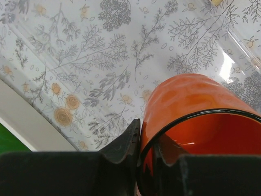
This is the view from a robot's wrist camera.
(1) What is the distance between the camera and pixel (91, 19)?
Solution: 281 millimetres
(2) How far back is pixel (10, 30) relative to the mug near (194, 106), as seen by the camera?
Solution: 244 millimetres
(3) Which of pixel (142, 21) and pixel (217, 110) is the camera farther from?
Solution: Pixel (142, 21)
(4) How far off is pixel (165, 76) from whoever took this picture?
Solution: 272 millimetres
